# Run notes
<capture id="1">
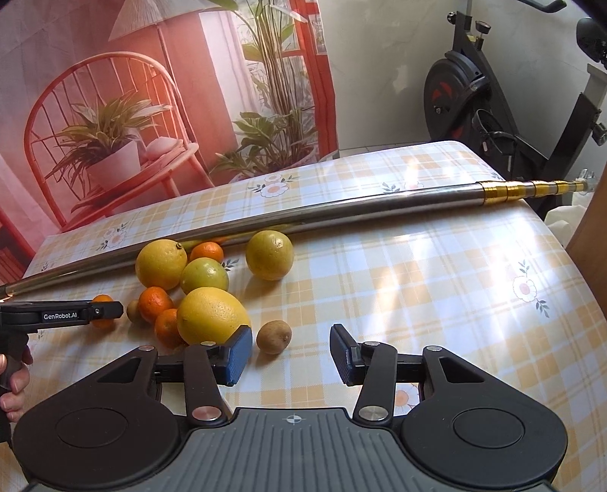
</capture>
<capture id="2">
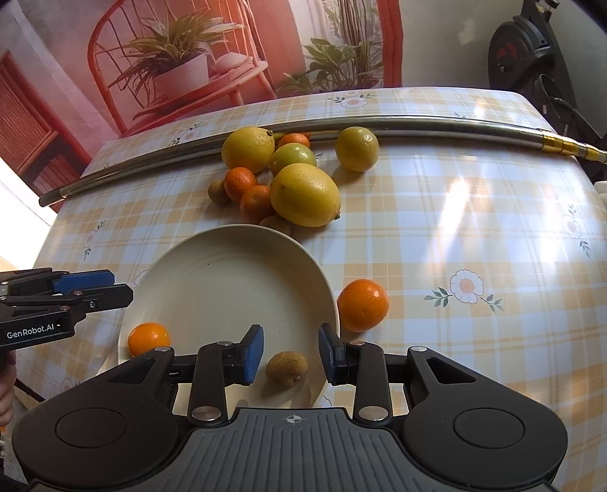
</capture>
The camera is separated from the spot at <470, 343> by 6.9 inches.
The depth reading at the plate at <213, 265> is 10.3 inches.
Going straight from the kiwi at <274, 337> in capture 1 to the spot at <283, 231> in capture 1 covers 5.0 inches.
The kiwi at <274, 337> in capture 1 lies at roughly 8.5 inches from the camera.
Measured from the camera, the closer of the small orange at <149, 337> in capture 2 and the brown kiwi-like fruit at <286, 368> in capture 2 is the brown kiwi-like fruit.
